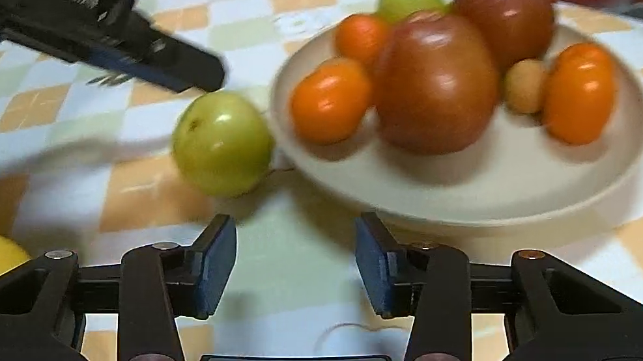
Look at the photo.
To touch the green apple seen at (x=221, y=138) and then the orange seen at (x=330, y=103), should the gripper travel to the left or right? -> Right
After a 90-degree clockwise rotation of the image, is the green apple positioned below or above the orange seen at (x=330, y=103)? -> Above
